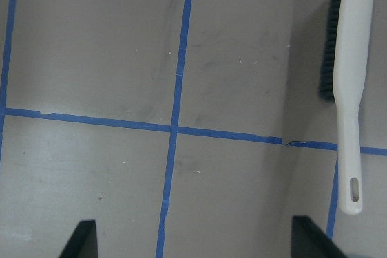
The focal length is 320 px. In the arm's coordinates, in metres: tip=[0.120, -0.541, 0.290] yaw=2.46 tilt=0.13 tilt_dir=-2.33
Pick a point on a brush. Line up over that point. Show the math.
Brush: pixel (349, 82)
Going straight down, the gripper lands at: (176, 157)
Error right in the picture ≈ 0.215 m
Error up in the picture ≈ 0.093 m
Picture right, in the arm's axes = (cos(yaw), sin(yaw)) = (cos(2.46), sin(2.46)) = (-0.777, 0.630)
Picture up, in the arm's axes = (-sin(yaw), cos(yaw)) = (-0.630, -0.777)
Move = error right × picture right + error up × picture up = 0.215 × (-0.777, 0.630) + 0.093 × (-0.630, -0.777) = (-0.226, 0.063) m
Target = tip + move = (0.120, -0.541) + (-0.226, 0.063) = (-0.106, -0.478) m
Length of the move = √((-0.226)² + 0.063²) = 0.235 m
Lined up to begin with (within 0.02 m)? 0.235 ≥ 0.02, so no
